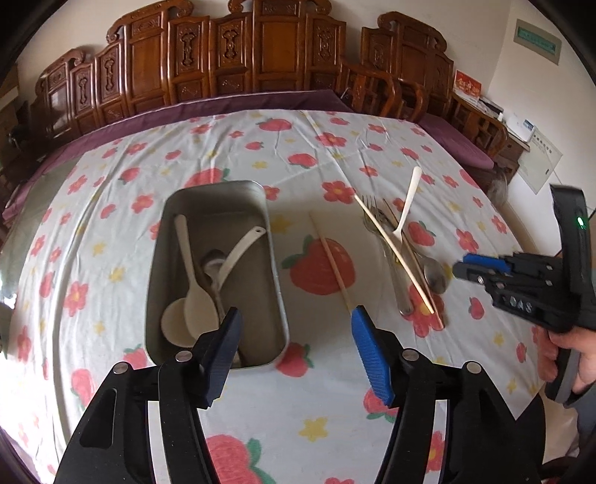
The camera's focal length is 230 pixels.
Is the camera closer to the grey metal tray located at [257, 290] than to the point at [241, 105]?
Yes

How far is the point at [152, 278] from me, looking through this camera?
Approximately 18.3 centimeters

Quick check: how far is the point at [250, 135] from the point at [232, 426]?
Approximately 49.5 centimeters

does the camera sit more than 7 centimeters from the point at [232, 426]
Yes

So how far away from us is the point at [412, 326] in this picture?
Approximately 23.1 centimeters

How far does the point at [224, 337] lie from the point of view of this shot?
Approximately 9.0 centimeters

